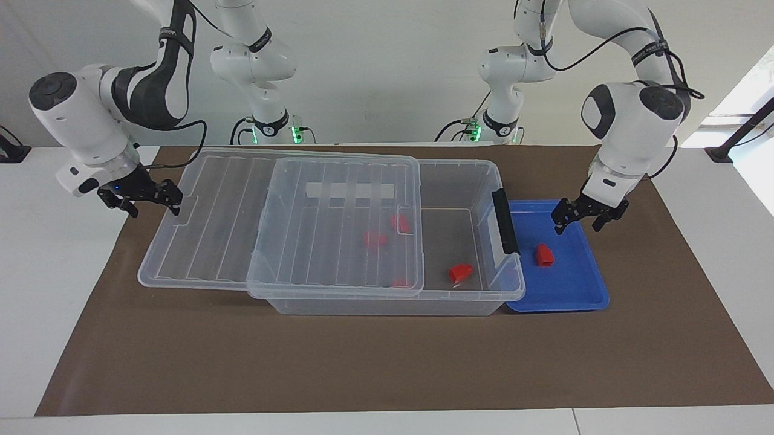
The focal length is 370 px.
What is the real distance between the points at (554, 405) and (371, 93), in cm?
150.0
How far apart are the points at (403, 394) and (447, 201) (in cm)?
55.2
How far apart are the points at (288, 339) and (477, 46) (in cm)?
143.2
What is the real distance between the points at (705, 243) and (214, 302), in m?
1.344
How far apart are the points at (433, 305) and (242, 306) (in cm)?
47.1
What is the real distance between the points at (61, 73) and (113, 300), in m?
0.574
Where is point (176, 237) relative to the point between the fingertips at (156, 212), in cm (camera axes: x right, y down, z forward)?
6.6, 5.3, -3.8
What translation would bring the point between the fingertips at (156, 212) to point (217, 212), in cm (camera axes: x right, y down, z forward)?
13.7, 0.0, 0.6
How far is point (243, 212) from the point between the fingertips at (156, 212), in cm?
19.5
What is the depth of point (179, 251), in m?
0.793
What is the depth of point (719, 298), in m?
0.955
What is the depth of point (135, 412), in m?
0.774
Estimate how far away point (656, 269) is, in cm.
99.7
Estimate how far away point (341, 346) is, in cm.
86.1
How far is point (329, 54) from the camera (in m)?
1.629
